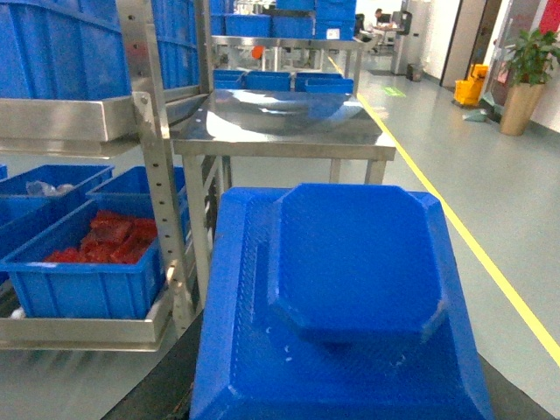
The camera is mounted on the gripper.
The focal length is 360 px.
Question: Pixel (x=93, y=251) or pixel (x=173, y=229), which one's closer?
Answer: That would be pixel (x=173, y=229).

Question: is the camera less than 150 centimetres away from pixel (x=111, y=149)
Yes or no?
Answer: yes

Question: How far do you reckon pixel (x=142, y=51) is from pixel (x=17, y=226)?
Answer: roughly 76.7 centimetres

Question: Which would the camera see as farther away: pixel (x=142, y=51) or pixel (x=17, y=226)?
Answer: The farther one is pixel (x=17, y=226).

